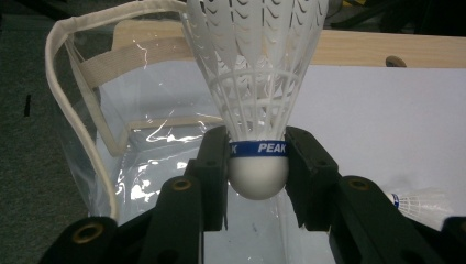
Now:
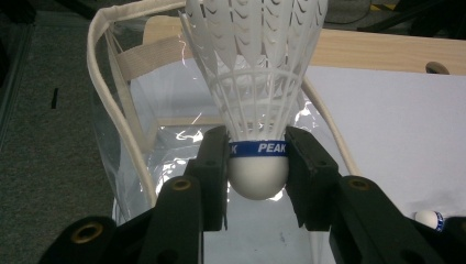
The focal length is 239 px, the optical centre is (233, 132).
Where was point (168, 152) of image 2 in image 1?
[140, 154]
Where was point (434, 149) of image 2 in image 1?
[393, 136]
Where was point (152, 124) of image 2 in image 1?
[122, 128]
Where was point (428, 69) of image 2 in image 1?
[387, 63]
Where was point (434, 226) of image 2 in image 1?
hidden
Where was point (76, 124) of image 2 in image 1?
[53, 131]
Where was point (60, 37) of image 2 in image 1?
[30, 42]
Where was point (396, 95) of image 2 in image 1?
[358, 88]
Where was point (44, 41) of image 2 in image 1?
[12, 46]
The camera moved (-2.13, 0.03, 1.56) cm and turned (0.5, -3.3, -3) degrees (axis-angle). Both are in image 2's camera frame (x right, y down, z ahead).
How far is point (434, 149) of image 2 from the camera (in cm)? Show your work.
In image 1: (393, 136)
Lens distortion: small
Corrected for the turn = (393, 136) rotated by (-0.5, 3.3, 3) degrees = (413, 147)
Parallax in x = 413 − 434 = -21 px
Pixels from centre = 413 − 233 = 180 px
Depth = (focal length × move right − pixels from centre × move ahead) ÷ parallax = (239 × (-2.13) − 180 × 1.56) ÷ (-21) = (-509.07 − 280.8) ÷ (-21) = -789.87 ÷ (-21) = 37.6 cm
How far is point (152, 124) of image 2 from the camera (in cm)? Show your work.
In image 1: (122, 128)
Lens distortion: small
Corrected for the turn = (122, 128) rotated by (-0.5, 3.3, 3) degrees = (139, 125)
Parallax in x = 139 − 152 = -13 px
Pixels from centre = 139 − 233 = -94 px
Depth = (focal length × move right − pixels from centre × move ahead) ÷ parallax = (239 × (-2.13) − (-94) × 1.56) ÷ (-13) = (-509.07 − (-146.64)) ÷ (-13) = -362.43 ÷ (-13) = 27.9 cm
